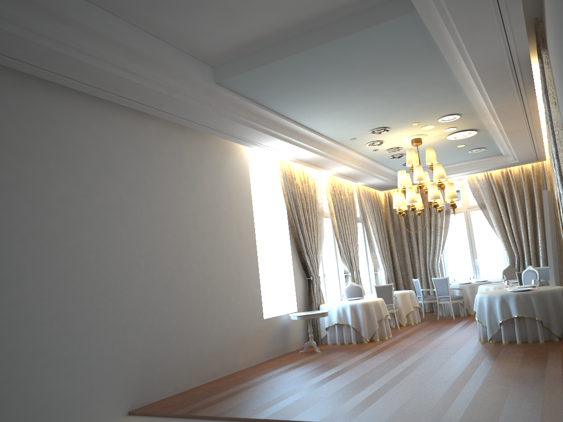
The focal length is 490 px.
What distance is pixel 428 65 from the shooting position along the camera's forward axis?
7.10 m

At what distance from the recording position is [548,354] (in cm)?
702

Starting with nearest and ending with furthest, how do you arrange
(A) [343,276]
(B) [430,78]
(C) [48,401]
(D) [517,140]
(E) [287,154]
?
(C) [48,401], (B) [430,78], (E) [287,154], (D) [517,140], (A) [343,276]

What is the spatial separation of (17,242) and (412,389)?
482cm

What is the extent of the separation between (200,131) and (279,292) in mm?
4115

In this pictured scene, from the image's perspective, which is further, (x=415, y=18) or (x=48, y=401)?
(x=415, y=18)

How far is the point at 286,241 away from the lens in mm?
10759

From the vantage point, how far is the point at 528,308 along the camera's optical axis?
27.0ft

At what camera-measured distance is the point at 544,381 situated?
557 centimetres

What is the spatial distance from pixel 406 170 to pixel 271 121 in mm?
7091

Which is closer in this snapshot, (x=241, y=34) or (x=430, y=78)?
(x=241, y=34)

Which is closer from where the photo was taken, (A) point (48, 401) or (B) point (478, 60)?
(A) point (48, 401)

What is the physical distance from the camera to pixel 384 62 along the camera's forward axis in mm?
6845

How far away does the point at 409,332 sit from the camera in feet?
36.3

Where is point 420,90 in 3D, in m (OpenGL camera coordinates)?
(2.31, 2.00, -8.11)

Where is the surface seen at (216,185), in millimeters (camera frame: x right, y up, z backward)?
(-1152, 456, -8693)

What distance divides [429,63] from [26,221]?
570 centimetres

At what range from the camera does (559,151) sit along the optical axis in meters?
6.25

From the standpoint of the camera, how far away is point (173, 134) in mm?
7880

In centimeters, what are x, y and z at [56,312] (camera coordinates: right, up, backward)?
(-258, -117, -559)

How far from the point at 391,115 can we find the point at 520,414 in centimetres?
602

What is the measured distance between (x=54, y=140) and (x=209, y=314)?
3603 millimetres

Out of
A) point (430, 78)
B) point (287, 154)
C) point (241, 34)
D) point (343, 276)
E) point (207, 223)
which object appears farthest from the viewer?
point (343, 276)
